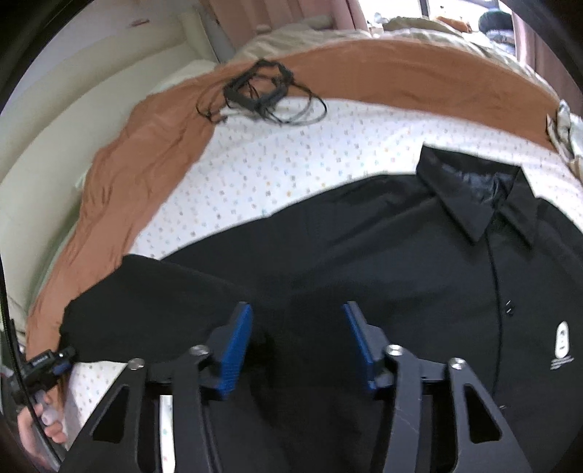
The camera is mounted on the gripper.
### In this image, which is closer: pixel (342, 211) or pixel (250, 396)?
Pixel (250, 396).

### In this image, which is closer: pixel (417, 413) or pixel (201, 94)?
Pixel (417, 413).

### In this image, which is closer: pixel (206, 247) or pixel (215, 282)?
Pixel (215, 282).

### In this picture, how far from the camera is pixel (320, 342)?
Approximately 6 inches.

